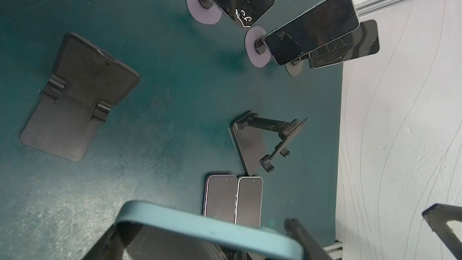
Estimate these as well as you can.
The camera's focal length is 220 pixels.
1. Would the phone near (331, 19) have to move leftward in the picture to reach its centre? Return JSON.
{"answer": "yes"}
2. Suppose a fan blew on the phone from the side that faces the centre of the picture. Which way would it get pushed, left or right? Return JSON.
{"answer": "right"}
